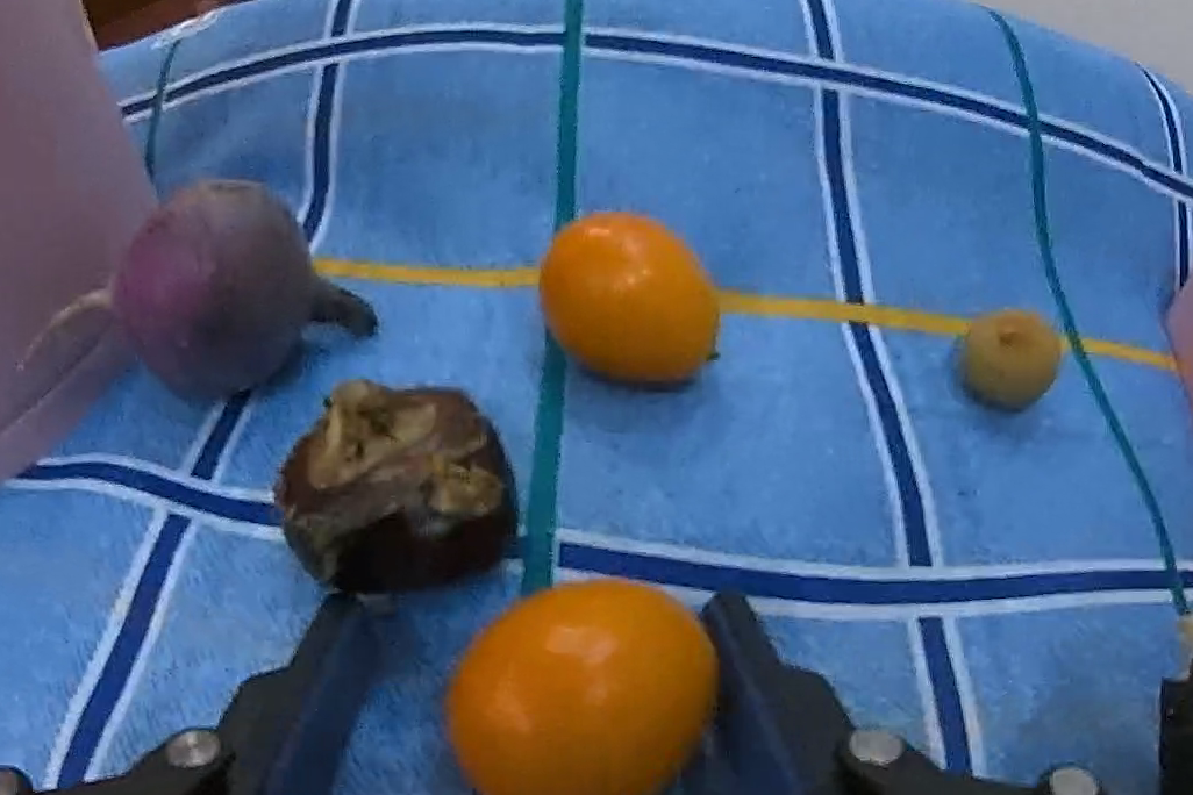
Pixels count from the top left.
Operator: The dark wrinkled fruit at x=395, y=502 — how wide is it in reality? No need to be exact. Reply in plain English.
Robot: Width-wise, the dark wrinkled fruit at x=395, y=502 comes in at 41 millimetres.
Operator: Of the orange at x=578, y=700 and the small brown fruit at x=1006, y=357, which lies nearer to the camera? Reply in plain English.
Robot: For the orange at x=578, y=700 versus the small brown fruit at x=1006, y=357, closer to the camera is the orange.
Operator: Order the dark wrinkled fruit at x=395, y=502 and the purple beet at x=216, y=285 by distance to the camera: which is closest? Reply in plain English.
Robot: Checking the dark wrinkled fruit at x=395, y=502 against the purple beet at x=216, y=285, the one with less depth is the dark wrinkled fruit.
